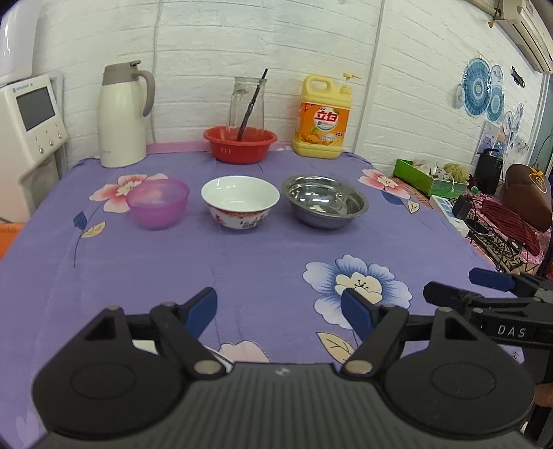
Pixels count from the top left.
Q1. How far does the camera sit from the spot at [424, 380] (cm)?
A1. I'd say 4.9 cm.

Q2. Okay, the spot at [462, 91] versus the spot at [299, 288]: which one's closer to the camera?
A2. The spot at [299, 288] is in front.

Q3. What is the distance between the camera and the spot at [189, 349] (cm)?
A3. Close to 6.6 cm.

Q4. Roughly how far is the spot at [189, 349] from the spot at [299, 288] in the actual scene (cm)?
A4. roughly 24.0 cm

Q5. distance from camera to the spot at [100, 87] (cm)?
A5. Roughly 48.8 cm from the viewpoint.

